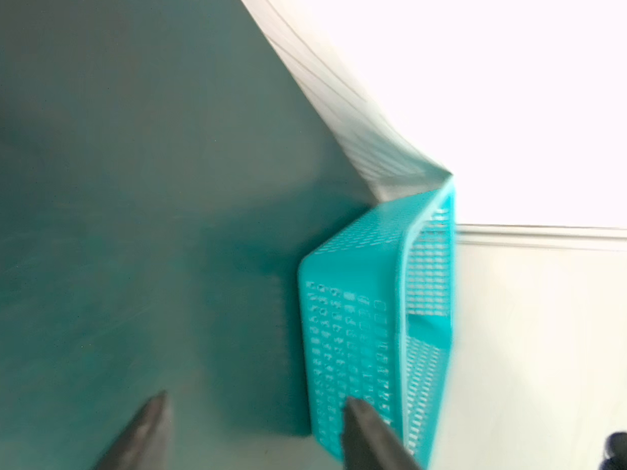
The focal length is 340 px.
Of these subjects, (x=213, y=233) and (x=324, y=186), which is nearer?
(x=213, y=233)

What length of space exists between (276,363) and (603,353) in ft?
1.860

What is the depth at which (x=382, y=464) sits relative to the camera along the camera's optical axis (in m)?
0.073

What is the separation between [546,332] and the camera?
631 mm

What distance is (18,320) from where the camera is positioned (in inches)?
4.77

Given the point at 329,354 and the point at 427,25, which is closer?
the point at 427,25

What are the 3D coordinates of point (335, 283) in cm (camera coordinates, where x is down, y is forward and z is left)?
(3.9, 29.9, -1.6)

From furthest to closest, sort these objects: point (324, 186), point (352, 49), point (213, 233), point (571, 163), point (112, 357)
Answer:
1. point (571, 163)
2. point (324, 186)
3. point (352, 49)
4. point (213, 233)
5. point (112, 357)

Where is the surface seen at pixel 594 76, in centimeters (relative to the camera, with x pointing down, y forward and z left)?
(-12.1, 31.1, -22.3)

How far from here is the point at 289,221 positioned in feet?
1.021

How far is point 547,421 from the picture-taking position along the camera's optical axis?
0.608 metres

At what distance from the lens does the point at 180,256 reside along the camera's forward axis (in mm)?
197

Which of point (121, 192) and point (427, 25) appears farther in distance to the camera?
point (427, 25)

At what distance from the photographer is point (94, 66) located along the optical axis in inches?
5.70

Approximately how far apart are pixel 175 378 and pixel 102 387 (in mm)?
47

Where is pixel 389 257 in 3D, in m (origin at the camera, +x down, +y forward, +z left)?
(0.016, 0.274, -0.056)

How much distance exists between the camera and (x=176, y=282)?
19.5cm

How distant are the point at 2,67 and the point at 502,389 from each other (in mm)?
738

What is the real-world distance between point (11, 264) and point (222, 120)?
0.147 metres

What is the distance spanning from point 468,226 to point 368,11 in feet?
1.643

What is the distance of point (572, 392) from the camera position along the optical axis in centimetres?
60.8

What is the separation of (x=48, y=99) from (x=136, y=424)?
0.129 meters

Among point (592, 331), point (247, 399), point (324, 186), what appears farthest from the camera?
point (592, 331)
